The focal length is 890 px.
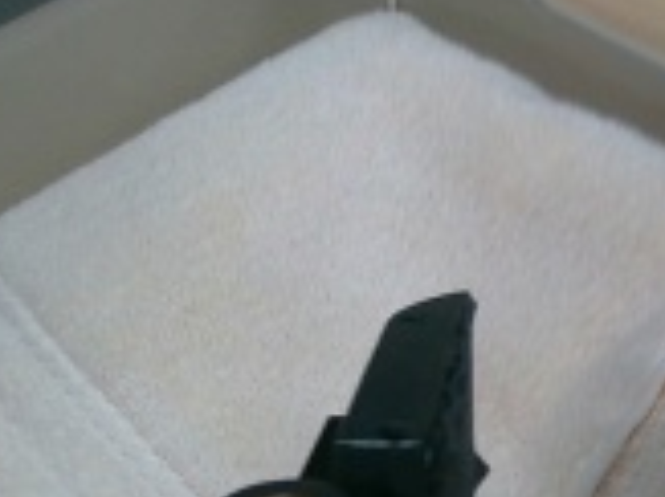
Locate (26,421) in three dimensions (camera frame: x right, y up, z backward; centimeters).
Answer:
(-5.0, -3.0, -16.3)

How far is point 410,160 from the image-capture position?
17.9 centimetres

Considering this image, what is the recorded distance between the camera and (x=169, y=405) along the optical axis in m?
0.159

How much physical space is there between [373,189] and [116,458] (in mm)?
66

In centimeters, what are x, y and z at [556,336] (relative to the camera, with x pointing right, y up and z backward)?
(3.8, -1.5, -14.7)

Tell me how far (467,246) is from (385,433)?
0.095 meters

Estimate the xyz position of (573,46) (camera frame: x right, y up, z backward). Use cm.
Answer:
(5.9, 5.0, -21.4)

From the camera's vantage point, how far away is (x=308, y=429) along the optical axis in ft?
0.498

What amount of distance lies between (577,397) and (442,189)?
5.3 cm

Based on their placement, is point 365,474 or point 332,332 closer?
point 365,474

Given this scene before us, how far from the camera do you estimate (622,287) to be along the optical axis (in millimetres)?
145

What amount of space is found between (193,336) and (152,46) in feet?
0.288

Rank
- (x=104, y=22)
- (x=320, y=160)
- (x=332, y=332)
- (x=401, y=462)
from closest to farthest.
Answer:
(x=401, y=462)
(x=332, y=332)
(x=320, y=160)
(x=104, y=22)

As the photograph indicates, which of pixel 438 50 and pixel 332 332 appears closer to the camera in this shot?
pixel 332 332

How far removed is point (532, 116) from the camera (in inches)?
6.85

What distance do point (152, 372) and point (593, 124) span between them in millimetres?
93

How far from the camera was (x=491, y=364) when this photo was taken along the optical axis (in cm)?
15.0

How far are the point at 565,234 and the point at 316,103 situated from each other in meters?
0.064

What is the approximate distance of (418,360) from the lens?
85mm

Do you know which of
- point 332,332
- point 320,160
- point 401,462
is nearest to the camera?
point 401,462

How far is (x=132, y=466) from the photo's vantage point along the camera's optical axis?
0.506 ft

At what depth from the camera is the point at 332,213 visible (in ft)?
0.573
